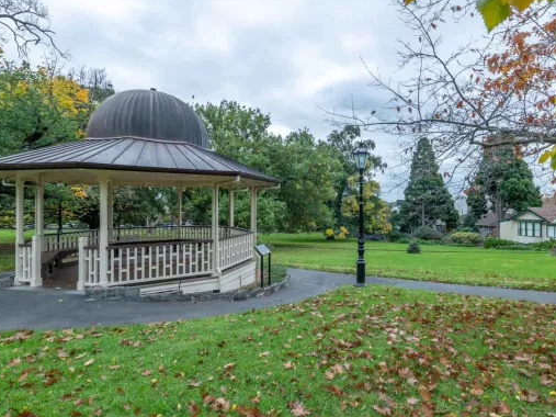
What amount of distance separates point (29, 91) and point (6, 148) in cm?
354

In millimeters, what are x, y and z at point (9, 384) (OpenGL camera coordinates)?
(-2718, -1778, -3239)

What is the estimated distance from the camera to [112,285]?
23.4 feet

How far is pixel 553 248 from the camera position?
27.0 m

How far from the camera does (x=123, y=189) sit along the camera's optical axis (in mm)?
19799

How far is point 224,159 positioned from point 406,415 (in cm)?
820

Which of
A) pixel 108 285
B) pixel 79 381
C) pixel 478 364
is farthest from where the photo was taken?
pixel 108 285

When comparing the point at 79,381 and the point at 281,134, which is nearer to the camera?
the point at 79,381

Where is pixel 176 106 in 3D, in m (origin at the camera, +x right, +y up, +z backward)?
(-2.97, 2.94, -9.52)

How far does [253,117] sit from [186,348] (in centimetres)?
2275

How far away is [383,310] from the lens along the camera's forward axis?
21.4ft

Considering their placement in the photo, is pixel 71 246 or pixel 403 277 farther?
pixel 403 277

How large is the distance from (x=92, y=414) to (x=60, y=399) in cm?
45

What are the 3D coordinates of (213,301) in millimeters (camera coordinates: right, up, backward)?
(-1458, -2070, -7415)

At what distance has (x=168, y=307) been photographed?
262 inches

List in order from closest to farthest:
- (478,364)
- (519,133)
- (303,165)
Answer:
(478,364) → (519,133) → (303,165)

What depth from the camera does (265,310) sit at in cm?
664

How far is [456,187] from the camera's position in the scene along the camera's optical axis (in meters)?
6.11

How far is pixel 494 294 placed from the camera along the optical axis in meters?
9.16

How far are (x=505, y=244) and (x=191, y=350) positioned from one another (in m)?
36.5

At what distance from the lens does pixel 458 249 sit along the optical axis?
3011 centimetres

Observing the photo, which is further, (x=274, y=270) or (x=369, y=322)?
(x=274, y=270)

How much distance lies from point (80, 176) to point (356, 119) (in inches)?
261
